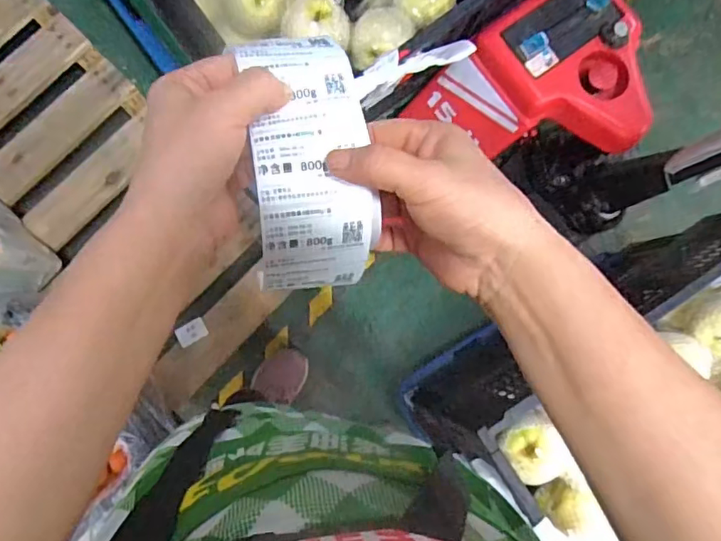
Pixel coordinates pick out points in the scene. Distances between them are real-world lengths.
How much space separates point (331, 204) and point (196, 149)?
7.7 centimetres

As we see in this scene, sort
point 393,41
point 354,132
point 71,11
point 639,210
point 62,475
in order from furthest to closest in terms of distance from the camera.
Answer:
1. point 639,210
2. point 71,11
3. point 393,41
4. point 354,132
5. point 62,475

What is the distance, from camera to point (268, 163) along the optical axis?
284 mm

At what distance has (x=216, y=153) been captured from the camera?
25.5cm

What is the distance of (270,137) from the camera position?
28.8 centimetres

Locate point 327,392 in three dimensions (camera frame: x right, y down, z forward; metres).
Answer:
(-0.077, 0.281, 1.273)

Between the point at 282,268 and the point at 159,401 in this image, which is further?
the point at 159,401

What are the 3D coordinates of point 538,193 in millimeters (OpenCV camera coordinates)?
(331, -144, 1070)

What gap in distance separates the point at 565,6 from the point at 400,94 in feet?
0.894

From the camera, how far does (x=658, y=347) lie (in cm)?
25.4

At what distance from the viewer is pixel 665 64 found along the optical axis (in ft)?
5.057

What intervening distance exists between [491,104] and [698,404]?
2.380ft

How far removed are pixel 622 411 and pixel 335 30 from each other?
2.334ft

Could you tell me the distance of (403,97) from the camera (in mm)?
959

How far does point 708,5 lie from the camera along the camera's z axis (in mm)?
1501

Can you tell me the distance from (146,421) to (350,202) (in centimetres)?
80.3

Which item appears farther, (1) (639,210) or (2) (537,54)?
(1) (639,210)

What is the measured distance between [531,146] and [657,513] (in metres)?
0.889

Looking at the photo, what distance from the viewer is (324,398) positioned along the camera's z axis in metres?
1.270

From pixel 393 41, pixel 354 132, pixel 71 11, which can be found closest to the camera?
pixel 354 132

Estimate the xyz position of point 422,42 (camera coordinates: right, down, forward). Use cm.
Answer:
(8.5, -31.9, 78.4)

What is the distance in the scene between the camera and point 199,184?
0.825 ft

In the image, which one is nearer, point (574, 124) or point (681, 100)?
point (574, 124)
